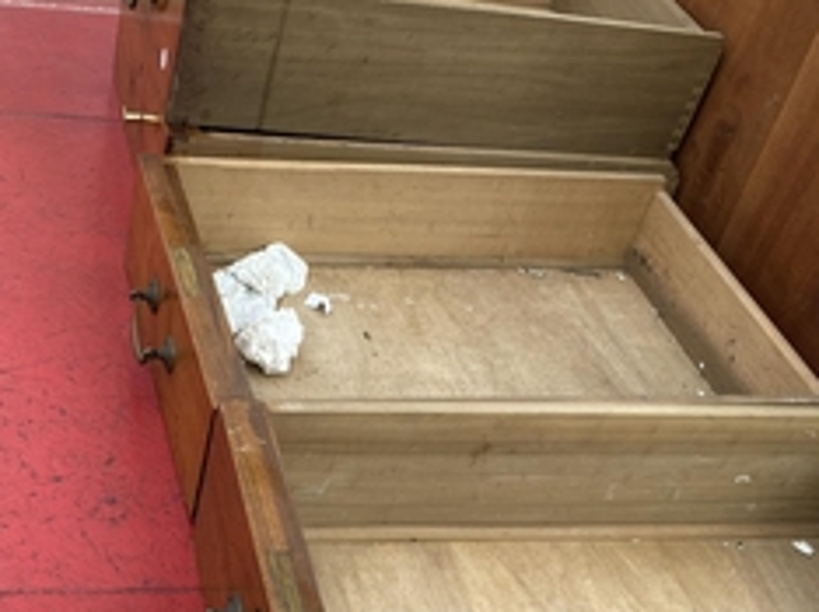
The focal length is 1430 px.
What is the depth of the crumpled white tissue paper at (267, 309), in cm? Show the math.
Edge pixels: (270, 243), (269, 376)
Real size: about 11.3 cm
Size in pixels = sqrt((270 - 269)^2 + (376 - 243)^2) = 133 px
Distance from the camera = focal length * real size / size in pixels = 1430 * 11.3 / 133 = 121.5 cm
